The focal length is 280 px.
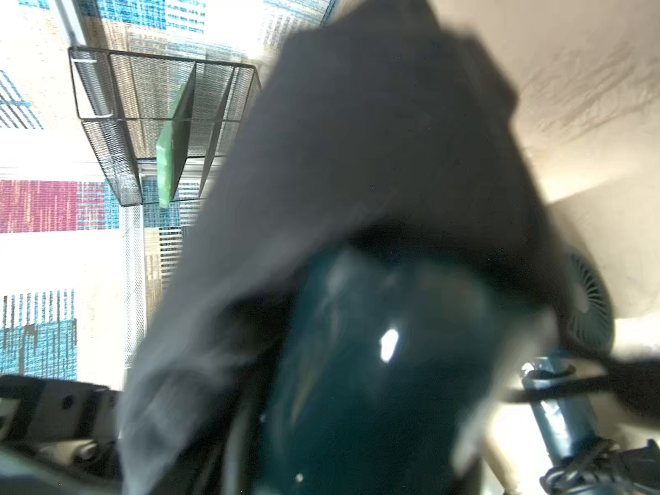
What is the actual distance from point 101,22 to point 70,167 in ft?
1.464

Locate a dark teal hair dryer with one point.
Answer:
[376, 364]

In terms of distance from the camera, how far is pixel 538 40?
232 mm

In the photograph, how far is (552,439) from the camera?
205mm

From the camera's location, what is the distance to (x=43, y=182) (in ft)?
2.161

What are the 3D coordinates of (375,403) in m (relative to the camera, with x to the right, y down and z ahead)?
(0.010, 0.032, 0.063)

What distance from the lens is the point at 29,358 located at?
1.905 ft

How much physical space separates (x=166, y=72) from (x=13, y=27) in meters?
0.213

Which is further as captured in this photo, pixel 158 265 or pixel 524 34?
pixel 158 265

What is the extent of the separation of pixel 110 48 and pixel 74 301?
557 millimetres

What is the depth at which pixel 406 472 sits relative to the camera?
0.063 metres

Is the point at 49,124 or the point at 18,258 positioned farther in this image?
the point at 18,258

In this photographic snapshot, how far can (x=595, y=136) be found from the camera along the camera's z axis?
210mm

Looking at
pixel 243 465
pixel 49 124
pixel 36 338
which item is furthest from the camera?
pixel 36 338

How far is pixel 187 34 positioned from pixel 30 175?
0.575m

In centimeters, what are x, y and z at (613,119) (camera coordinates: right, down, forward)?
(18.6, -7.9, 20.2)

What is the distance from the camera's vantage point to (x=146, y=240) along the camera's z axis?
75.0 cm

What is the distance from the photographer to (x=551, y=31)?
0.738 ft
